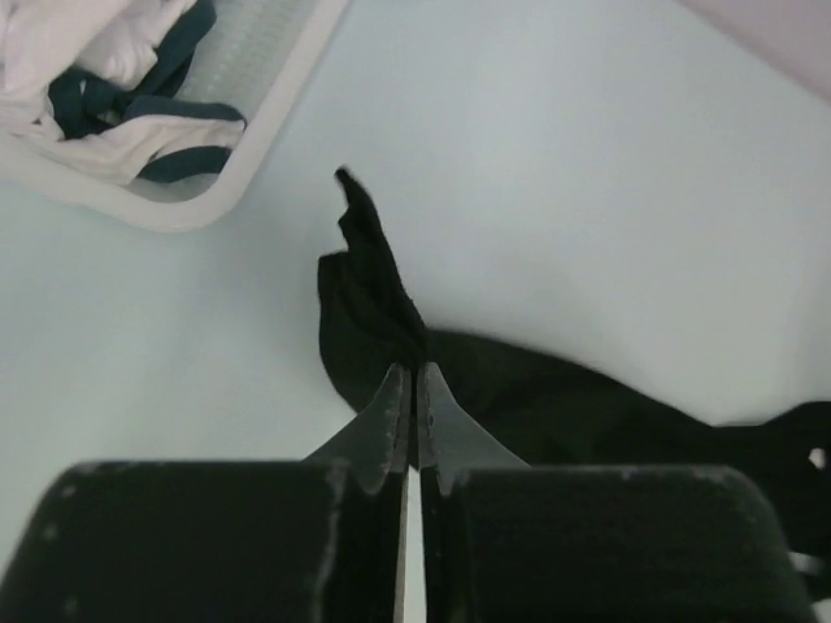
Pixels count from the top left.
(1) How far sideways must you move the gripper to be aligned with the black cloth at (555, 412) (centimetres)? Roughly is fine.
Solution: Approximately 11 cm right.
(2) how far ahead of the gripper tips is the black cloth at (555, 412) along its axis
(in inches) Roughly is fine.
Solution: 4 in ahead.
